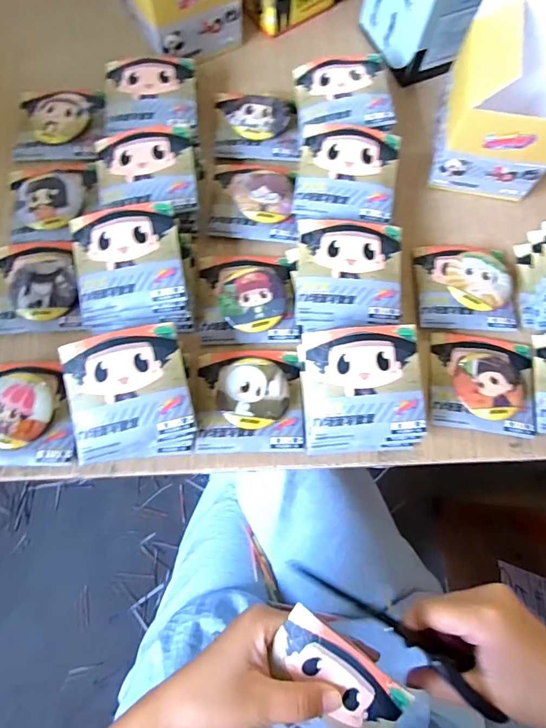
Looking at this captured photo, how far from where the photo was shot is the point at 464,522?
0.857 meters

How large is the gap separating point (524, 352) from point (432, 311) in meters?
0.085

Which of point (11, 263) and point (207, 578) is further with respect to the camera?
point (207, 578)

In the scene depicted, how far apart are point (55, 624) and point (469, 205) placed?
1.089 metres

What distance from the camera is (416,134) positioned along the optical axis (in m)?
0.428

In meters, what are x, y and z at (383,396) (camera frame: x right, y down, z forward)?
(0.080, 0.024, 0.309)

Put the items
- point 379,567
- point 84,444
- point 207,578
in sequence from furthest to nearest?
point 207,578
point 379,567
point 84,444

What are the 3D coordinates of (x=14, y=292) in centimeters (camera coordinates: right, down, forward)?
(-21.3, -5.9, 35.1)

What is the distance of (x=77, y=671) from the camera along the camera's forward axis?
2.908 ft

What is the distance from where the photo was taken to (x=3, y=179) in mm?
399

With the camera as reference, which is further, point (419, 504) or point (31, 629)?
point (419, 504)

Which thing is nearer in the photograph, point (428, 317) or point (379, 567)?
point (428, 317)

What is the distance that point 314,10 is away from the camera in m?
0.469

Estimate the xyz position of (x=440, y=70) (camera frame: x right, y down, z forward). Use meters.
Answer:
(0.173, -0.302, 0.438)

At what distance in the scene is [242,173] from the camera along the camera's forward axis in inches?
15.82

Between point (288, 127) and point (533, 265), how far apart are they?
25.9 centimetres

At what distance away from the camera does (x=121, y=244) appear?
33.2 centimetres

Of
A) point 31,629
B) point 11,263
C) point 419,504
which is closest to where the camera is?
point 11,263

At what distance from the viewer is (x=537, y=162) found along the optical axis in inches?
14.23

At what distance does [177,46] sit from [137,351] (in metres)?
0.328

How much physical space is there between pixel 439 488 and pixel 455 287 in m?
0.878

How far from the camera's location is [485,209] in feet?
1.345

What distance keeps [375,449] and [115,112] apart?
38.2cm
